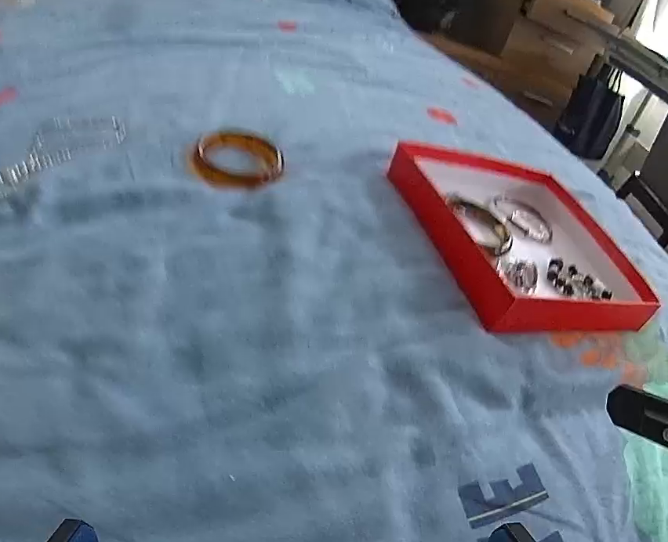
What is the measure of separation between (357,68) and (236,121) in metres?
0.334

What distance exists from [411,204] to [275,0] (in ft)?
2.958

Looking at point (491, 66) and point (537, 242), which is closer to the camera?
point (537, 242)

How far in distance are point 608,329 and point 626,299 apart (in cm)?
6.5

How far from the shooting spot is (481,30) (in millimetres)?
1758

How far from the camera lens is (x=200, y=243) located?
31.4cm

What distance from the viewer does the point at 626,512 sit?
247 millimetres

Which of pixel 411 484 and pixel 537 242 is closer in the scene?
pixel 411 484

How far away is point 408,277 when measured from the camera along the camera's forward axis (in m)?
0.334

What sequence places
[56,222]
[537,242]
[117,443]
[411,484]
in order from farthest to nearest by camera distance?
1. [537,242]
2. [56,222]
3. [411,484]
4. [117,443]

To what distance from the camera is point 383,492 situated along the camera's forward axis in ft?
0.715

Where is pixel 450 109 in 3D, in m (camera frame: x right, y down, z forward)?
(0.172, -0.246, 0.680)

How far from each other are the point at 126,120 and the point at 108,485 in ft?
1.148

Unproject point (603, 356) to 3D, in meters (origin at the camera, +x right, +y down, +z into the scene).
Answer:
(0.220, 0.057, 0.347)

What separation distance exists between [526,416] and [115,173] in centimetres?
34.3

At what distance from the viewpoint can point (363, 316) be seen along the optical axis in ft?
0.979

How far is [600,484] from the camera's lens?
0.255 metres

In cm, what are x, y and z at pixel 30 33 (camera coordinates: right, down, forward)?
(-47.8, -43.9, 62.9)

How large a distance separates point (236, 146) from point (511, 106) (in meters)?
0.670

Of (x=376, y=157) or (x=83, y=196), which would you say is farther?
(x=376, y=157)

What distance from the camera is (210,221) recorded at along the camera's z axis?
1.088ft

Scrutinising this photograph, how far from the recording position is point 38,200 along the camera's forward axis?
30.9cm

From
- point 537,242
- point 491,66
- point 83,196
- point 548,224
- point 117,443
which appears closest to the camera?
point 117,443
